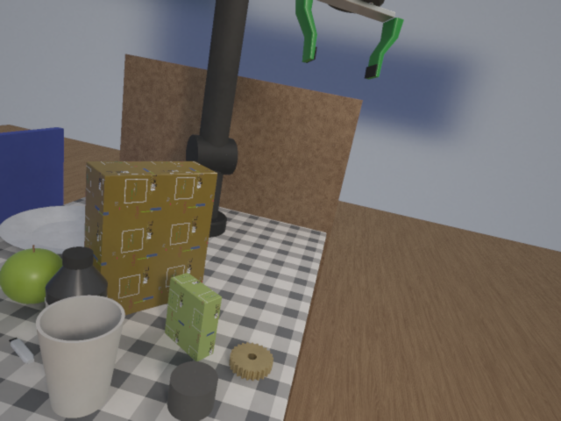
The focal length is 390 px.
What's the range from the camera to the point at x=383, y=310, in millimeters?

2558 mm, roughly.

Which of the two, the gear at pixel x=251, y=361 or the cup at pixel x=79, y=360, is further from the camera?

That would be the gear.

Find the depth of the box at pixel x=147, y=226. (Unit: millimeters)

About 516 mm from the camera.

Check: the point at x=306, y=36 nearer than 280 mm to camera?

Nope.

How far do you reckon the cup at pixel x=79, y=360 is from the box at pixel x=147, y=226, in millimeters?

~201 mm

